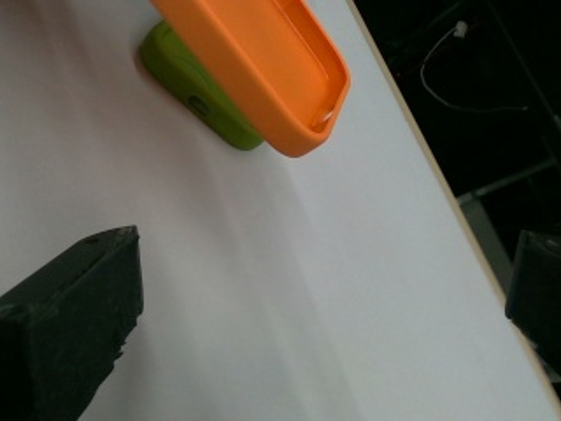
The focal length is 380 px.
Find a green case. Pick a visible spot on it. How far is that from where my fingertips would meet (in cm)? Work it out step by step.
Where the fingertips would meet: pixel (316, 232), depth ≈ 11.2 cm
Green case: pixel (170, 62), depth ≈ 17.6 cm
Ahead = object depth − fingertip depth = 17.6 − 11.2 = 6.4 cm
Right of the fingertips ≈ -6.2 cm
Down from the fingertips ≈ -7.5 cm
Total distance = √(ahead² + right² + down²) = √(6.4² + (-6.2)² + (-7.5)²) = 11.6 cm
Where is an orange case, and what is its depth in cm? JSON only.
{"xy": [258, 41], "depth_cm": 13.3}
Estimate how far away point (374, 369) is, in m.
0.21
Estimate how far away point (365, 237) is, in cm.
25.6
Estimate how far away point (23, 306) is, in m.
0.05
